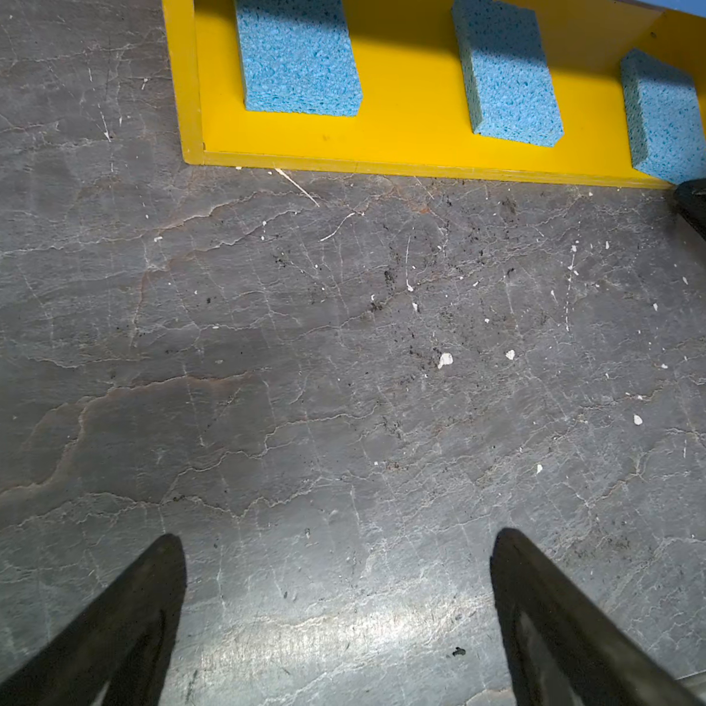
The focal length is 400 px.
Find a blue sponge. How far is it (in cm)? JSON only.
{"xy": [296, 50], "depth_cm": 25.5}
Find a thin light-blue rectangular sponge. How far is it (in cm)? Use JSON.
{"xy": [512, 101], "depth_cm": 30.2}
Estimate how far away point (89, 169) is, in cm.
22.8
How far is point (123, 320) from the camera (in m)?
0.213
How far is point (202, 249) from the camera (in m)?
0.234
